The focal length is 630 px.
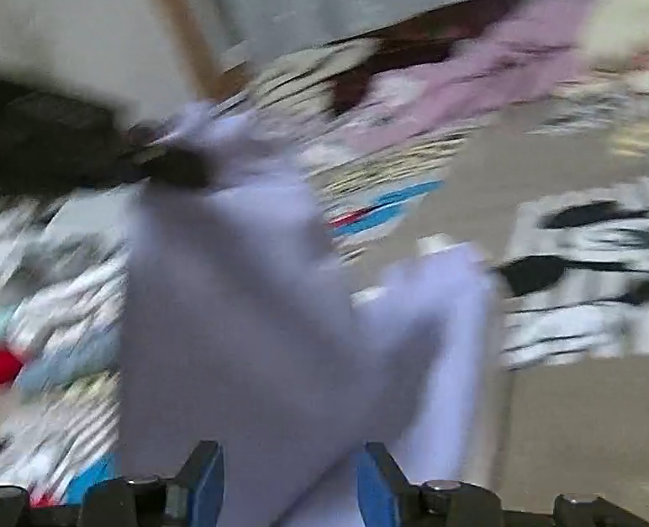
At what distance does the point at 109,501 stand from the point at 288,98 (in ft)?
5.181

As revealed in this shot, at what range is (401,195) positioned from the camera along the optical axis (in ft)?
2.721

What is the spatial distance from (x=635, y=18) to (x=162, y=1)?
5.423ft

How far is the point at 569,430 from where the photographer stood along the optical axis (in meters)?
0.241

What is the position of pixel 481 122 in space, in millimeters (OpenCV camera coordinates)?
(302, -273, 1159)

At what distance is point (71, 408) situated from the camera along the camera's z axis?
0.537 m

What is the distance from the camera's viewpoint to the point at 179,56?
208.4 cm

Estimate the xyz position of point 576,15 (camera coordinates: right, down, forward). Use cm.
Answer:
(55.9, -55.3, 123.0)

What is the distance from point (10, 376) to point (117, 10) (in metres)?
1.794

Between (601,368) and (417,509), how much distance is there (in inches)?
8.37

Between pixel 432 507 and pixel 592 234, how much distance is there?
1.240 ft

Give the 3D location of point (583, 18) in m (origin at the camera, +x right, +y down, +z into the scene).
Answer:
(0.565, -0.539, 1.208)

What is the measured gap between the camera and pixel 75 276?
0.749 m

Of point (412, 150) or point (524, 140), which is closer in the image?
point (524, 140)

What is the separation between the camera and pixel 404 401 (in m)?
0.283

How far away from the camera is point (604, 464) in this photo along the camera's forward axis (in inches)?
8.40

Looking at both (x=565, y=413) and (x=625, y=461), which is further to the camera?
(x=565, y=413)

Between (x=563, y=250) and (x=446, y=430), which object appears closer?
(x=446, y=430)

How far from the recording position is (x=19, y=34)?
91.97 inches

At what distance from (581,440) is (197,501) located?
18.7 centimetres

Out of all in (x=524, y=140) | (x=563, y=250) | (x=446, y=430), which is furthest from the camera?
(x=524, y=140)

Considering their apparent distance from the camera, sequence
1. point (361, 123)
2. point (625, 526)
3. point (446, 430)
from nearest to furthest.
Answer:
point (625, 526) → point (446, 430) → point (361, 123)

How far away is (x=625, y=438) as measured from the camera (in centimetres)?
22.0
